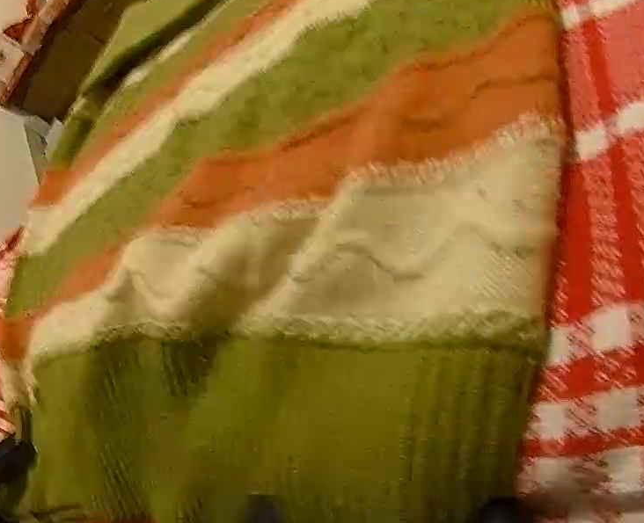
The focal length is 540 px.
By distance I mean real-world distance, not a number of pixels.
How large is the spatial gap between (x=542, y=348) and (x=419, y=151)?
56mm

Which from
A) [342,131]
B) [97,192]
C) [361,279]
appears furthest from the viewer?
[97,192]

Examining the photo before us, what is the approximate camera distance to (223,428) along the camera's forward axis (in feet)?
0.462

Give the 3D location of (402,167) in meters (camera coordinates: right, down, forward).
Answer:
(0.018, -0.023, 0.125)

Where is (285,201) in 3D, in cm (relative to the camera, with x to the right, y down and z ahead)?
(-1.0, -1.7, 14.9)

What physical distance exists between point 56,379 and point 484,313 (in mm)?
197

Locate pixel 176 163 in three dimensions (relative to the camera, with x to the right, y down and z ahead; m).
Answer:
(-0.061, -0.043, 0.221)

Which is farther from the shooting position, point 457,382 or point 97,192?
point 97,192

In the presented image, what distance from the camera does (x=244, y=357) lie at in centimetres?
14.5

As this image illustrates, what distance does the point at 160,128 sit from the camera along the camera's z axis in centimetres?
26.1

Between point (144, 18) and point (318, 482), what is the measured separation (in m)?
0.431

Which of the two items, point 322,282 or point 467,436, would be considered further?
point 322,282

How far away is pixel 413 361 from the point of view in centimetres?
10.4

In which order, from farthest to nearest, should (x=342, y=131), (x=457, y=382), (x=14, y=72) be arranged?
(x=14, y=72), (x=342, y=131), (x=457, y=382)

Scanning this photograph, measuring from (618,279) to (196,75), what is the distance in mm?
237

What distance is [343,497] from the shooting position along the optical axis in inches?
4.18

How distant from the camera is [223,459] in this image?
0.137m

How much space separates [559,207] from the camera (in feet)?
0.331

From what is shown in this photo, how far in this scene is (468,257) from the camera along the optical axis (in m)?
0.106

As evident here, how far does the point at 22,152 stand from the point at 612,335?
2010 millimetres

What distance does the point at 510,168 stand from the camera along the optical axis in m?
0.106

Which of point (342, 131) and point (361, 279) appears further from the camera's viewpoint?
point (342, 131)
